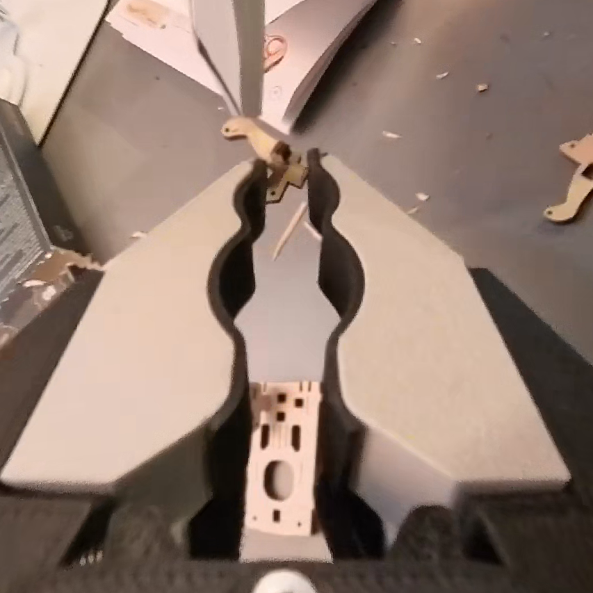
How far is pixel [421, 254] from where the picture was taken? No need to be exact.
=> The camera is 4 inches from pixel [421, 254].
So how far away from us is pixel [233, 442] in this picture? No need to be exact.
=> Around 3 inches.
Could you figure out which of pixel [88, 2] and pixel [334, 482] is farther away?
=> Pixel [88, 2] is deeper.
